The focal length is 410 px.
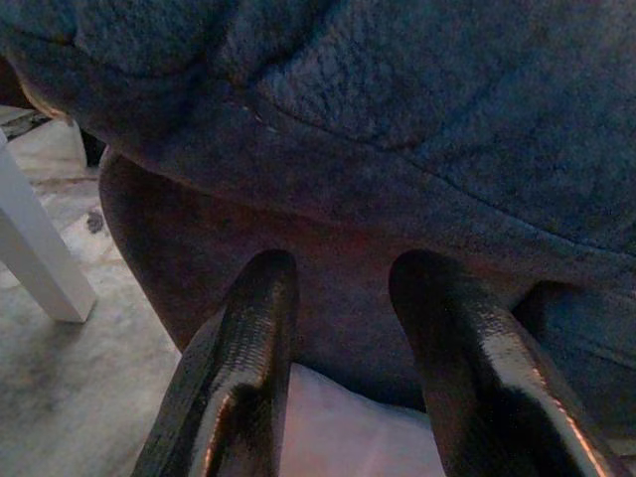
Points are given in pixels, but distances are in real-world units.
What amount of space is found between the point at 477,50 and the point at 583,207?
0.05 metres

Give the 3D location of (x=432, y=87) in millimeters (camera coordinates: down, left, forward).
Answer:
(-30, -21, 77)

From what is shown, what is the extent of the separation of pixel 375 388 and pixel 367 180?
23.5 centimetres

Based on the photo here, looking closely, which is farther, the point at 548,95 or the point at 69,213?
the point at 69,213

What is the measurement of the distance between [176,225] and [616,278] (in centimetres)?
15.2

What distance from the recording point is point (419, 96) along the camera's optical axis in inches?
3.05

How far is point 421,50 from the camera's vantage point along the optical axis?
7.3cm

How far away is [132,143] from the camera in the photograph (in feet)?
0.30

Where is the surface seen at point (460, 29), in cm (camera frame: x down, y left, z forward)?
(-3.9, -2.5, 7.3)

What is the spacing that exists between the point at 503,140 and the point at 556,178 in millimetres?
17

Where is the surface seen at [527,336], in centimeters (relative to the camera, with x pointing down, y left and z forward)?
(1.6, -3.3, 6.4)

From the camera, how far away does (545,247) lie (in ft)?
0.33

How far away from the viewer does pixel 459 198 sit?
0.09 m

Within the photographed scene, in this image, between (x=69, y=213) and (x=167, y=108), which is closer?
(x=167, y=108)

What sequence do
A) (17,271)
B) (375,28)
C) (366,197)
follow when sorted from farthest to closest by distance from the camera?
(17,271) > (366,197) > (375,28)

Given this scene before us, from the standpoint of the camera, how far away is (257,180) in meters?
0.09

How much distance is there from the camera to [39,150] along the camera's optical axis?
824mm

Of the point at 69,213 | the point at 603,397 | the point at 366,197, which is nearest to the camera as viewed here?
the point at 366,197

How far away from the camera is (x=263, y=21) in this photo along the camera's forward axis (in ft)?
0.23

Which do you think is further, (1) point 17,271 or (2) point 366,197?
(1) point 17,271

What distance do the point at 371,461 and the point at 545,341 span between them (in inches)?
4.92

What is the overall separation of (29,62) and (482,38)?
0.288 feet

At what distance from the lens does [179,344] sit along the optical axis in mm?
265
